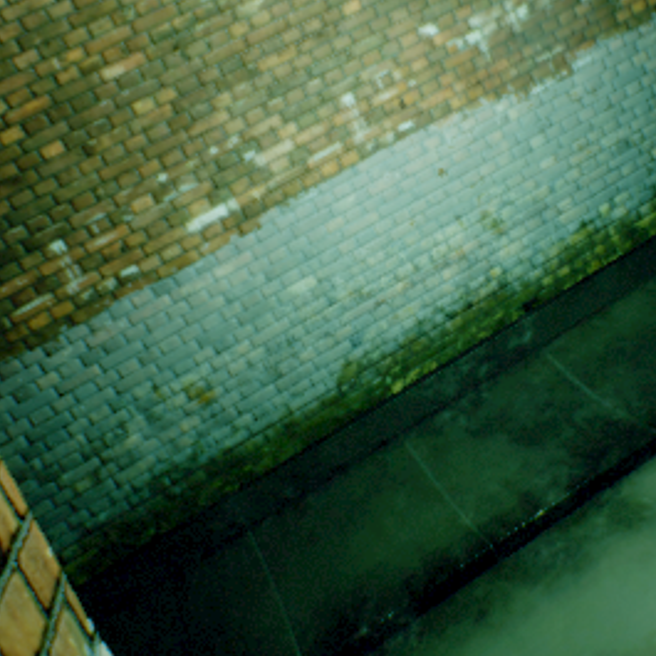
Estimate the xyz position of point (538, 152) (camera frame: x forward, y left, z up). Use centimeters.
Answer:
(592, -164, 137)

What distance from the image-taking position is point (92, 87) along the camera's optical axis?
503cm

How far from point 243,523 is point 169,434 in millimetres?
825

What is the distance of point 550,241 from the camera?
6063 mm

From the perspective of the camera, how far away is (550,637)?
156 inches

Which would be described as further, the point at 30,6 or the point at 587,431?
the point at 587,431

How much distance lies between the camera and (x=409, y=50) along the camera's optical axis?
5.55 m

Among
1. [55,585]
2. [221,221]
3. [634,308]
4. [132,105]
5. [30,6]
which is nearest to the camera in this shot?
[55,585]

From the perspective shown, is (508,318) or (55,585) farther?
(508,318)

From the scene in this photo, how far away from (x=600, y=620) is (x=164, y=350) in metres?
3.25

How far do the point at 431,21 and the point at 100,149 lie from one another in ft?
8.11

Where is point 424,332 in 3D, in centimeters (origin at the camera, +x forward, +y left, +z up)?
(597, -75, -2)

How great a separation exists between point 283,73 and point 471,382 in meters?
2.65

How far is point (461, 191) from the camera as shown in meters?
5.85

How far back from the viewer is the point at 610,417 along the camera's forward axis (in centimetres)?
521

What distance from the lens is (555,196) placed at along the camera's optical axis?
6014mm

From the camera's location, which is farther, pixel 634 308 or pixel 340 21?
pixel 634 308

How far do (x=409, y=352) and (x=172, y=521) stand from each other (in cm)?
206

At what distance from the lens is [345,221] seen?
18.7 ft

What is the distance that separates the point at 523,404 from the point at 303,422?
1607mm

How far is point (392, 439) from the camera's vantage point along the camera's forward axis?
587cm

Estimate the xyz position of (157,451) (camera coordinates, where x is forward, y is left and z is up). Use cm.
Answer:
(571, 116, -83)

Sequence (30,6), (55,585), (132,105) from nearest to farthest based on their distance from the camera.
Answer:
(55,585) < (30,6) < (132,105)
